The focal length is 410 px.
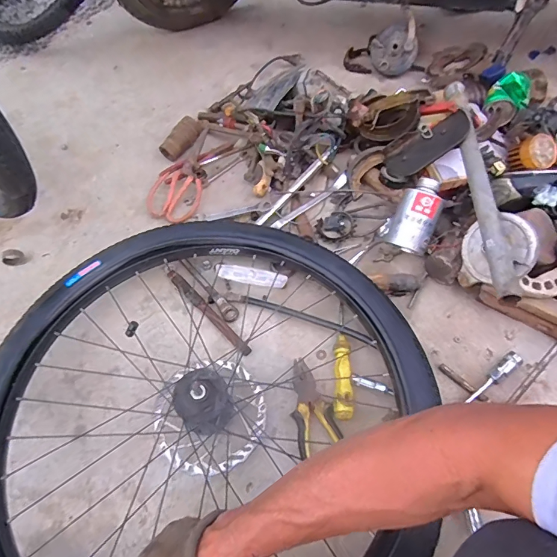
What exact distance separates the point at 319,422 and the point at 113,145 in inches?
27.50

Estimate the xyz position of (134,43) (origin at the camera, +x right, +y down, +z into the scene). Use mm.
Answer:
(-365, -596, 1031)

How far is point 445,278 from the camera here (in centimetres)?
63.0

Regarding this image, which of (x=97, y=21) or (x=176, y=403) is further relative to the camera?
(x=97, y=21)

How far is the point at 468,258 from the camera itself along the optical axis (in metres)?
0.599

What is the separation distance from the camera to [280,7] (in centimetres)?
103.1

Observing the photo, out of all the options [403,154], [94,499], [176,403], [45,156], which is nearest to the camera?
[176,403]

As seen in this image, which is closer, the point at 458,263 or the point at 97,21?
the point at 458,263

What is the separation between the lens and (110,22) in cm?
107.9

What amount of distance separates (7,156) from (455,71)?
81.1cm

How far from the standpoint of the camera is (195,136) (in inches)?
32.13

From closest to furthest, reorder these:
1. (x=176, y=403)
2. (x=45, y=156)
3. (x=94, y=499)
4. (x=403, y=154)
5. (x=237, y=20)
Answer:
(x=176, y=403) < (x=94, y=499) < (x=403, y=154) < (x=45, y=156) < (x=237, y=20)

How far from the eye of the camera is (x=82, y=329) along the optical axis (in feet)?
2.169

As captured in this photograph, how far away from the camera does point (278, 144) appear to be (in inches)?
28.32

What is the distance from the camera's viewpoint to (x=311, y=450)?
52.5 cm

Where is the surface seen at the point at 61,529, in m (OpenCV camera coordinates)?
(-0.288, 0.333, 0.540)

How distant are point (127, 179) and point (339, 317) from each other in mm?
503

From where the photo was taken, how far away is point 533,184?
0.605m

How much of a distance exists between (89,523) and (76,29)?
45.26 inches

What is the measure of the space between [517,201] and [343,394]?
0.395 m

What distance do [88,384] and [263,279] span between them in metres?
0.312

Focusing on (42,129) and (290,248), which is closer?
(290,248)

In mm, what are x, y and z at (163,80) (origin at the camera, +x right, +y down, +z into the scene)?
(-269, -462, 950)
